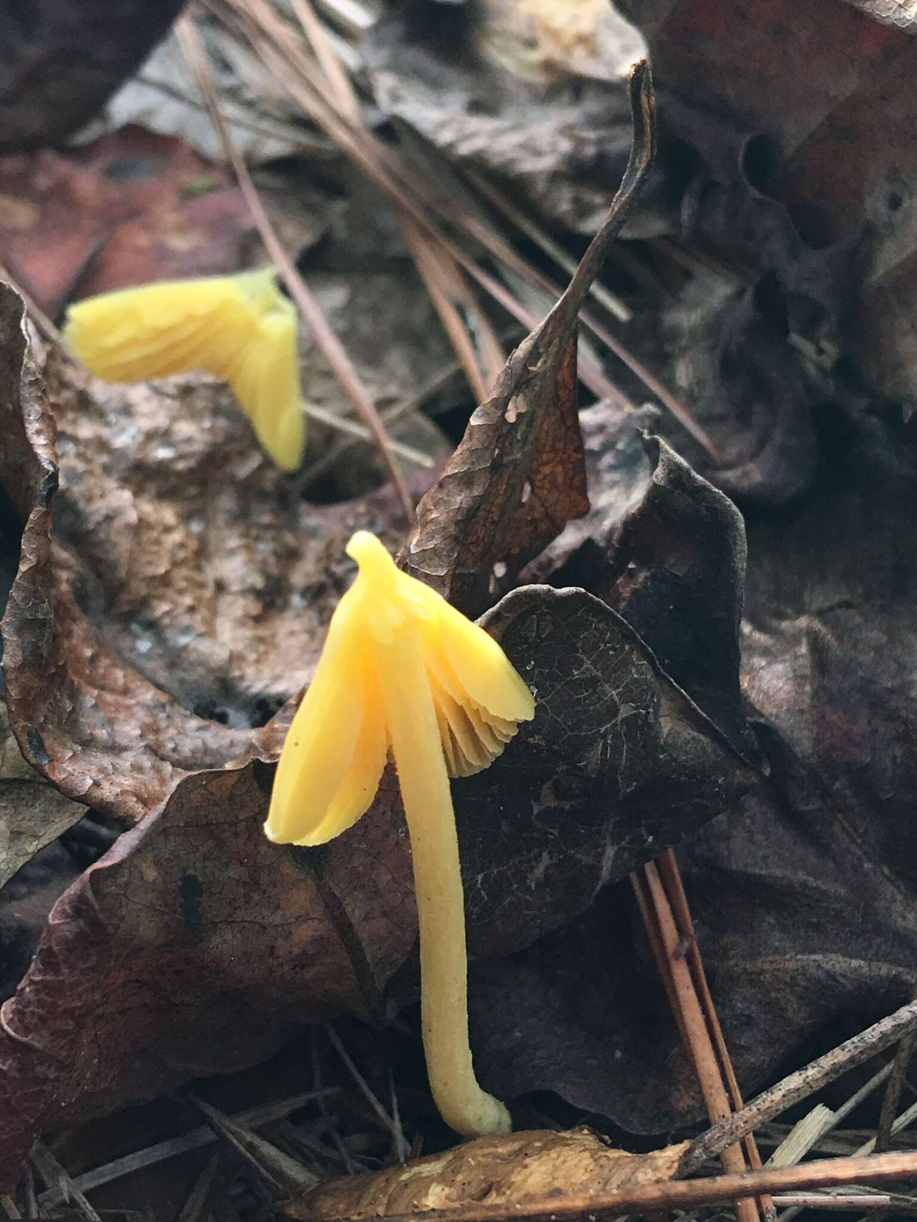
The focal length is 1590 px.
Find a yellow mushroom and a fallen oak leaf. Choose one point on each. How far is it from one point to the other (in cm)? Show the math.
Yellow mushroom: at (430, 741), depth ≈ 13.3 cm
Fallen oak leaf: at (522, 434), depth ≈ 15.7 cm
Gap across the image ≈ 3.0 cm
Depth gap = 15.7 - 13.3 = 2.4 cm
Total distance = √(gap across the image² + depth gap²) = √(3.0² + 2.4²) = 3.8 cm
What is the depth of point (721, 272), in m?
0.204
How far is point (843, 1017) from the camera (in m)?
0.161
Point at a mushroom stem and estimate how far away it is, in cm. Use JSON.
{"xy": [438, 894], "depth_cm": 13.9}
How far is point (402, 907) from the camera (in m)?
0.151
